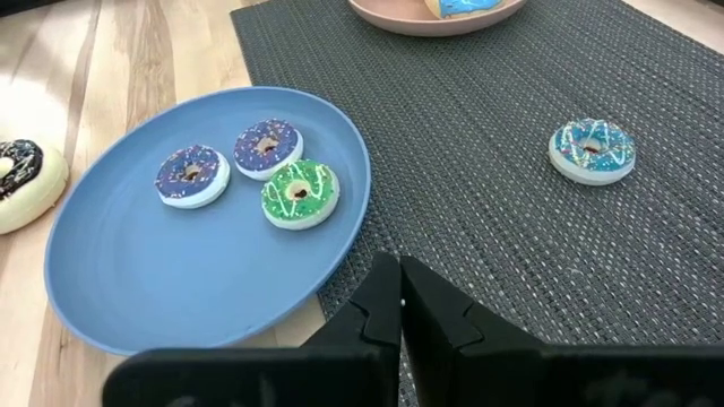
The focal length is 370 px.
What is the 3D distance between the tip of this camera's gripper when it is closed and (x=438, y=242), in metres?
0.11

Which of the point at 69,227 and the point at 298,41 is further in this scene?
the point at 298,41

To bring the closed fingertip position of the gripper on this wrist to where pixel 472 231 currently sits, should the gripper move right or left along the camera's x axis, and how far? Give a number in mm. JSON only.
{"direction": "right", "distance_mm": 55}

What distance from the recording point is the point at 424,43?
0.35 meters

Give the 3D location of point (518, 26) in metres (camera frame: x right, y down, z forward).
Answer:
(0.149, -0.171, 0.348)

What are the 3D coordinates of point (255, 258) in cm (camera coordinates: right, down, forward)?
(-6.3, 3.1, 21.8)

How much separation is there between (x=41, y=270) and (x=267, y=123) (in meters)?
0.17

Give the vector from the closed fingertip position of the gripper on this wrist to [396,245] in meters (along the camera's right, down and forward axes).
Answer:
(0.010, 0.005, 0.109)

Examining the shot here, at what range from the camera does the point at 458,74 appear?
0.31m

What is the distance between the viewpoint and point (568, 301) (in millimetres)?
187

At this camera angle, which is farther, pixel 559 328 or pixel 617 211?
pixel 617 211

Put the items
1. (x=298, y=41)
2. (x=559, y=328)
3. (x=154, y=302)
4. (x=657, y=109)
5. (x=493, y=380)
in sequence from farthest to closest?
(x=298, y=41) → (x=657, y=109) → (x=154, y=302) → (x=559, y=328) → (x=493, y=380)

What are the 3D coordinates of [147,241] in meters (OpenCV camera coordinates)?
(-0.137, 0.022, 0.233)

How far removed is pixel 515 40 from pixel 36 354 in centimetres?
41.6

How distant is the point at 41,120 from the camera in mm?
338

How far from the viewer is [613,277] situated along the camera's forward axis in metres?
0.19

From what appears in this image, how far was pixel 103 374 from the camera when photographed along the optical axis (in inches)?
7.50

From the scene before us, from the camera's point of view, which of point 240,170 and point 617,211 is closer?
point 617,211

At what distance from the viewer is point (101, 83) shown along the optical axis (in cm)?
36.8

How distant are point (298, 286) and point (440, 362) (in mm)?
145

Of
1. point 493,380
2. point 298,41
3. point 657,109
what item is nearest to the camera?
point 493,380

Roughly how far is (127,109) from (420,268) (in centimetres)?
34.8

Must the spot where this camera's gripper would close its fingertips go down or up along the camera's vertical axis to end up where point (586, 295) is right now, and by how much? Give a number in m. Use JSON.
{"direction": "down", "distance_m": 0.027}

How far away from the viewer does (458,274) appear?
0.20 metres

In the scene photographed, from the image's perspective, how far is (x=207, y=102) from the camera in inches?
11.11

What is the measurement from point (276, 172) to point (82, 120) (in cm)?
22.6

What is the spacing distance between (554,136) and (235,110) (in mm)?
230
